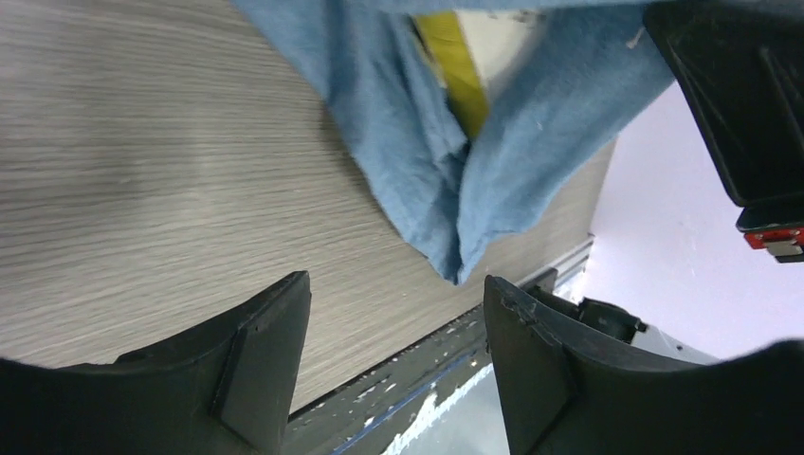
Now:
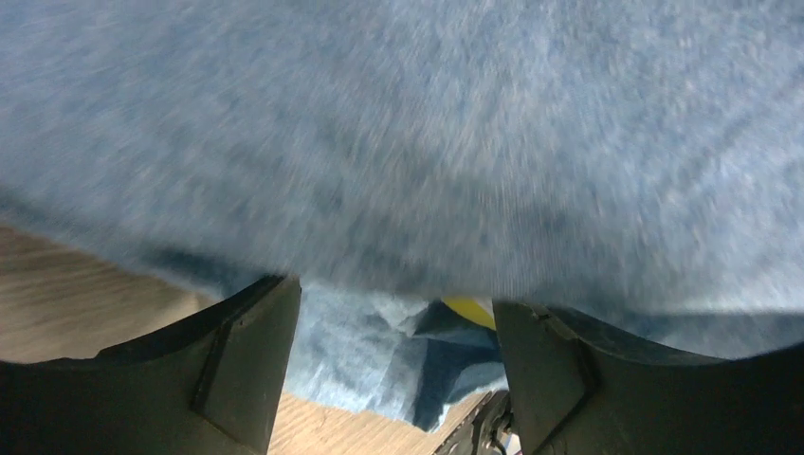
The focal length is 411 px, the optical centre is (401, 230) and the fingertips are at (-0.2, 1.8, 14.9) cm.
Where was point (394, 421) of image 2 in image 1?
[430, 267]
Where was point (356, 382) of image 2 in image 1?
[408, 204]
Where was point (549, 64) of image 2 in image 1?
out of view
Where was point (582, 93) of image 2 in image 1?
out of view
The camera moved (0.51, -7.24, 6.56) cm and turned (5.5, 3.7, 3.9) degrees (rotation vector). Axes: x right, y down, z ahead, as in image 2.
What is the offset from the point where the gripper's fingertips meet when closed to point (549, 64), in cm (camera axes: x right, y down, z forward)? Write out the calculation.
Match in image 1: out of view, so can't triangulate
Estimated depth ≈ 13.5 cm
Right of the camera = (x - centre x) × depth / focal length = (549 - 401) × 13.5 / 411 = 4.9 cm
Down from the camera = (y - centre y) × depth / focal length = (64 - 230) × 13.5 / 411 = -5.5 cm
Offset = (right, down, depth) - fingertips = (4.9, -5.5, 13.5) - (-0.2, 1.8, 14.9) = (5.1, -7.3, -1.4) cm
If I closed now, would that point be between the fingertips? no
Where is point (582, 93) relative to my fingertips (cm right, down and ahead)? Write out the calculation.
Match in image 1: out of view, so can't triangulate
Estimated depth ≈ 13.7 cm
Right of the camera = (x - centre x) × depth / focal length = (582 - 401) × 13.7 / 411 = 6.0 cm
Down from the camera = (y - centre y) × depth / focal length = (93 - 230) × 13.7 / 411 = -4.6 cm
Offset = (right, down, depth) - fingertips = (6.0, -4.6, 13.7) - (-0.2, 1.8, 14.9) = (6.2, -6.4, -1.2) cm
If I closed now, would that point be between the fingertips? no
